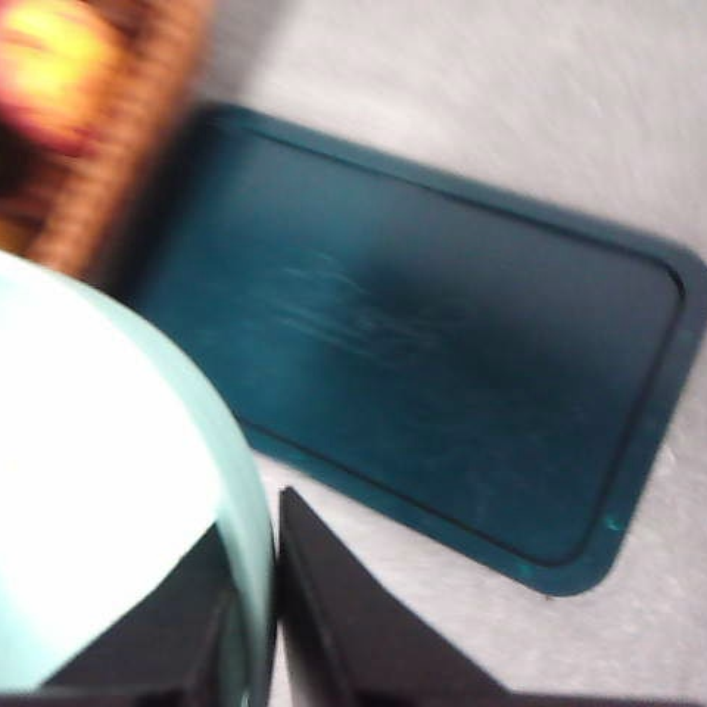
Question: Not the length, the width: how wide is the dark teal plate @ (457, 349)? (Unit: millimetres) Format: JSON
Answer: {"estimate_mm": 159}

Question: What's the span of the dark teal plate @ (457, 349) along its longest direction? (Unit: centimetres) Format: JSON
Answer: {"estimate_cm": 27.2}

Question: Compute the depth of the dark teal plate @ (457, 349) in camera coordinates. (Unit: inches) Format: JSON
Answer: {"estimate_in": 12.2}

